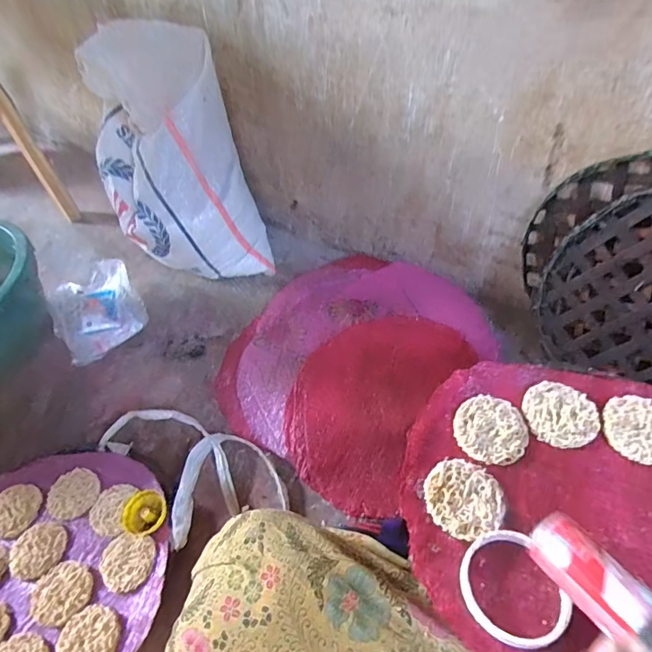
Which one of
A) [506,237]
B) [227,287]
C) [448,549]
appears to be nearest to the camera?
[448,549]

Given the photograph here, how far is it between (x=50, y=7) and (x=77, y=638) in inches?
49.70

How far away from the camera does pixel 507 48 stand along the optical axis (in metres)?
0.576

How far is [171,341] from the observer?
90.5 centimetres

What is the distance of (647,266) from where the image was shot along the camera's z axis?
1.987 ft

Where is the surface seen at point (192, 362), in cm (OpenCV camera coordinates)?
(-26.1, 7.1, 87.1)

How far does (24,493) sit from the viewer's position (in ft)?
2.274

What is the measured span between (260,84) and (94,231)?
59.1 cm

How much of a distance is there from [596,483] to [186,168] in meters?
0.806

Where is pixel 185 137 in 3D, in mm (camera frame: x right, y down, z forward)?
(-254, -339, 801)

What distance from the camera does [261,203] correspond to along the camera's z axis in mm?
1076

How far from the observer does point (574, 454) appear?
46.3 cm

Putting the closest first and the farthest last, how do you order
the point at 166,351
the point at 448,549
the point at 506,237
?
the point at 448,549 < the point at 506,237 < the point at 166,351

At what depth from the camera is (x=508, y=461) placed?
46.5 centimetres

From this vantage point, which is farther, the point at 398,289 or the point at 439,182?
the point at 398,289

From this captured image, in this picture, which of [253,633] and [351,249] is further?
[351,249]

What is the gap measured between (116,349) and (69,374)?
95 millimetres

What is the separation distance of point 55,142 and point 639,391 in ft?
5.652

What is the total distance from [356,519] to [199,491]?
0.774 ft

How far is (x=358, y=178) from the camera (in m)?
0.874

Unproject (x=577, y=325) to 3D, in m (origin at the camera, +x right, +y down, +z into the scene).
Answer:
(0.390, 0.000, 0.690)

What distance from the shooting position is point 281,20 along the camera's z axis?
2.394 feet

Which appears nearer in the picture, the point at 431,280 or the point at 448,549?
the point at 448,549
